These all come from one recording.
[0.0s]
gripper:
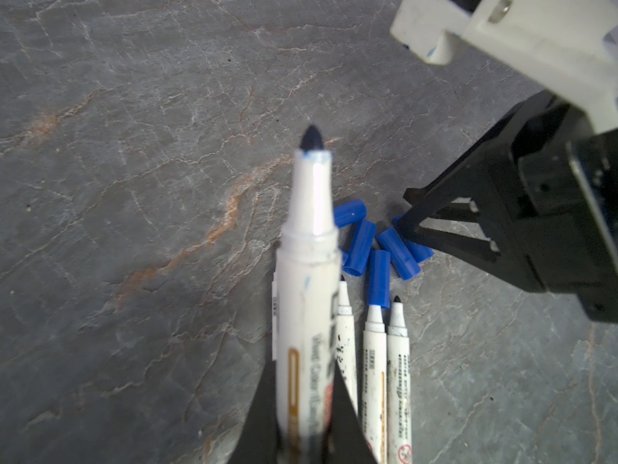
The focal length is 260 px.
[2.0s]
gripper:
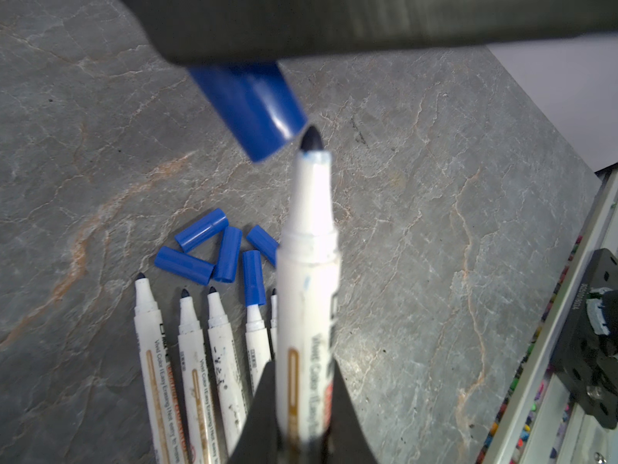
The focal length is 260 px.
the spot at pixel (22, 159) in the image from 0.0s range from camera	5 inches
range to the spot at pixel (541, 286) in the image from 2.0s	11 inches
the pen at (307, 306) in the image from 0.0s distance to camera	2 inches
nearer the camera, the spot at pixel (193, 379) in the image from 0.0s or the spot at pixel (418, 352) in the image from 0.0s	The spot at pixel (193, 379) in the image from 0.0s
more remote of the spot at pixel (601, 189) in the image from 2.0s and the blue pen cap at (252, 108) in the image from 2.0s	The spot at pixel (601, 189) in the image from 2.0s
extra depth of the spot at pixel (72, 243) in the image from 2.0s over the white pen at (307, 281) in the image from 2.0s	4 inches
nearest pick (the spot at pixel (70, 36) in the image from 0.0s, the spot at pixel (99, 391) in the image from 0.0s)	The spot at pixel (99, 391) in the image from 0.0s
